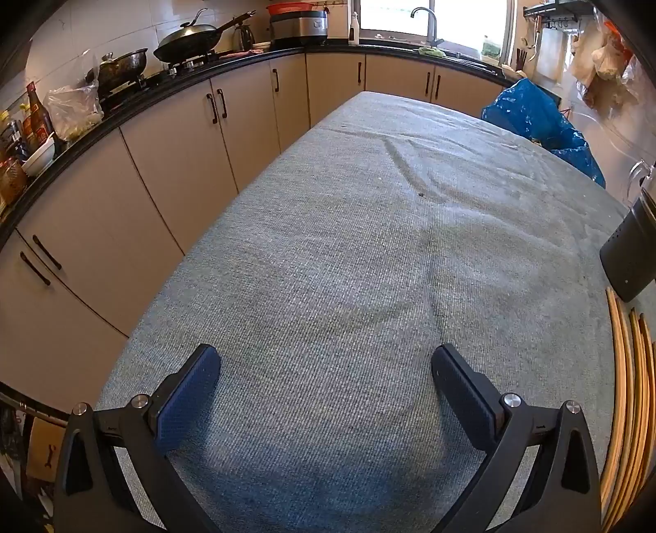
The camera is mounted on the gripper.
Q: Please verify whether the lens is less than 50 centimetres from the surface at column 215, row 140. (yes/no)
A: No
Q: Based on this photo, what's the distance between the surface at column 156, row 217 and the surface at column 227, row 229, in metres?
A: 0.74 metres
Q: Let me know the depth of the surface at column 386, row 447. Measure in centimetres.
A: 9 centimetres
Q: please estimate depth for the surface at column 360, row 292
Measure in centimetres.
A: 13 centimetres
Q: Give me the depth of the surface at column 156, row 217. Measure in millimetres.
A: 681 millimetres
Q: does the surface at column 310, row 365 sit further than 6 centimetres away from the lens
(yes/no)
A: Yes
